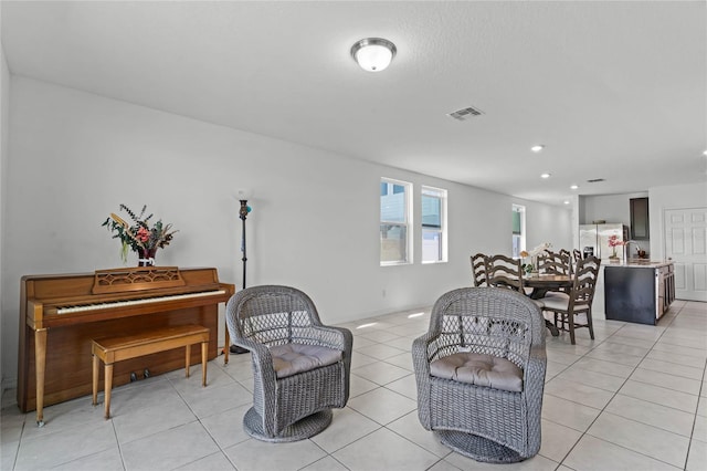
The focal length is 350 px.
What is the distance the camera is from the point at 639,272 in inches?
203

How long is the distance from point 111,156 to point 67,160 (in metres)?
0.32

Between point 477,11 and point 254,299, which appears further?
point 254,299

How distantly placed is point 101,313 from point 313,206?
2772mm

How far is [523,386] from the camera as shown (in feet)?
5.91

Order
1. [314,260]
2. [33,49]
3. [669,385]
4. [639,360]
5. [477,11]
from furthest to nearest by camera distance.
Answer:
[314,260] → [639,360] → [669,385] → [33,49] → [477,11]

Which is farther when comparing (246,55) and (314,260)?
(314,260)

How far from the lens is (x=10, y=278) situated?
8.94 ft

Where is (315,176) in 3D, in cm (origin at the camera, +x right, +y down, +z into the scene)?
(-52, -81, 481)

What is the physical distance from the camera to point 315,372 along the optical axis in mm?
2176

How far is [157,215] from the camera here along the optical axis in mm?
3439

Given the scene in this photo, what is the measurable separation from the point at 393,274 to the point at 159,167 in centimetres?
379

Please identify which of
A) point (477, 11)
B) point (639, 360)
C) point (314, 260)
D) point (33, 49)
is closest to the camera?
point (477, 11)

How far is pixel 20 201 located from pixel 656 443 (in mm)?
4673

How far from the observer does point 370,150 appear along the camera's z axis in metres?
4.91

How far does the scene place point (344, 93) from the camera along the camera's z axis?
3.08m

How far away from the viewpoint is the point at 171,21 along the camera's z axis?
6.92 ft

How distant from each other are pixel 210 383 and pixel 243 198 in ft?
6.11

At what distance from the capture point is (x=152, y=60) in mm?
2557

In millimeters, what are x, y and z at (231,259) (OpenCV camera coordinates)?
(-1375, 268, 3969)

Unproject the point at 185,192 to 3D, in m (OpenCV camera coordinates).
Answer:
(-1.74, -0.44, 3.64)

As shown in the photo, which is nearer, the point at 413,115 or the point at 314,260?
the point at 413,115

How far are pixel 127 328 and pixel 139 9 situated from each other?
236 centimetres
